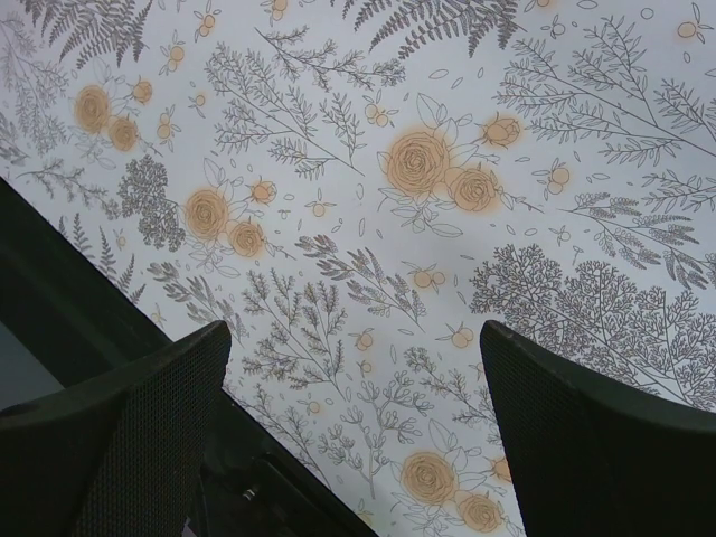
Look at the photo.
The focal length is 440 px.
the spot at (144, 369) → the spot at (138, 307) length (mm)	315
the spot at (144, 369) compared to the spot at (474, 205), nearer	spot at (144, 369)
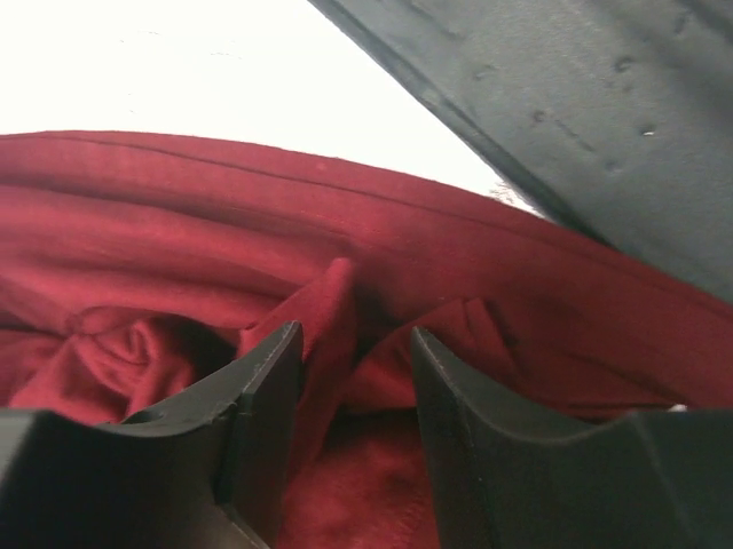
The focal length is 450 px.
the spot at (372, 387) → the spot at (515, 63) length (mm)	122
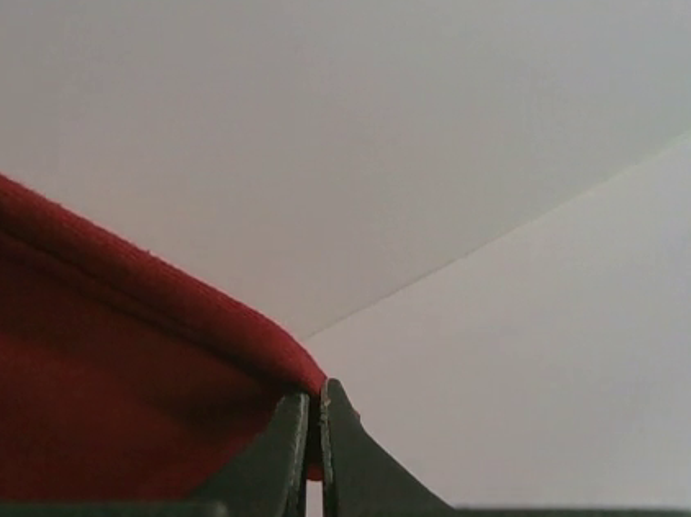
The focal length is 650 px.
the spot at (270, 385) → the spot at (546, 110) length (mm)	312
